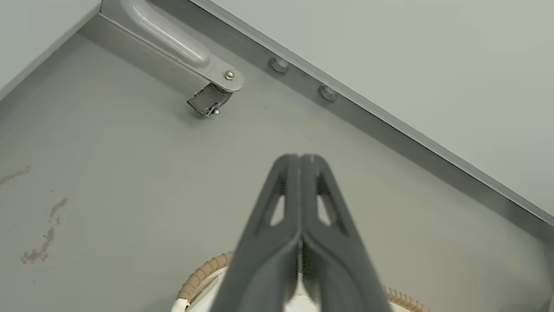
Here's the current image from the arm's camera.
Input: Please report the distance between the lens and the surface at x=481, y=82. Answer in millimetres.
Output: 661mm
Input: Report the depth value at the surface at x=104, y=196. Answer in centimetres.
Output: 52.9cm
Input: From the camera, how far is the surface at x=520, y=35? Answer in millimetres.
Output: 593mm
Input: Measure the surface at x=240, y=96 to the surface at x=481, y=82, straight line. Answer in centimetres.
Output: 37.1cm
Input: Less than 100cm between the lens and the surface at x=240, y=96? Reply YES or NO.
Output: YES
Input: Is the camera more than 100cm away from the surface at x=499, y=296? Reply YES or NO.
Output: NO
